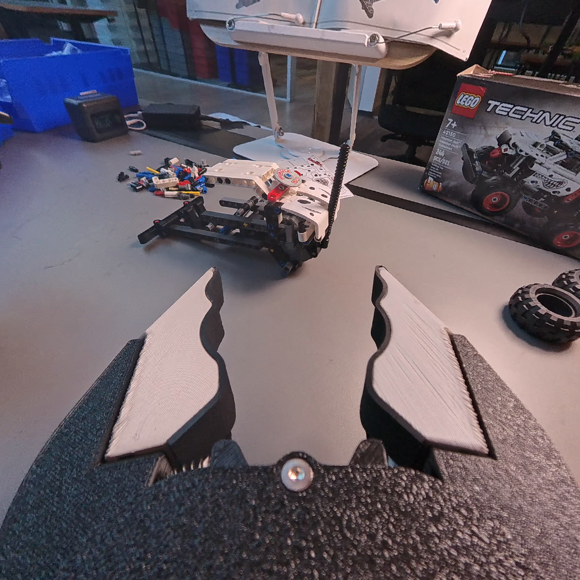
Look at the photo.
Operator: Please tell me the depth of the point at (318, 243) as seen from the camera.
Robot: around 25.5 centimetres
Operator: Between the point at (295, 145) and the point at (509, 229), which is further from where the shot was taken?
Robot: the point at (295, 145)
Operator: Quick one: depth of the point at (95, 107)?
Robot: around 48.3 centimetres
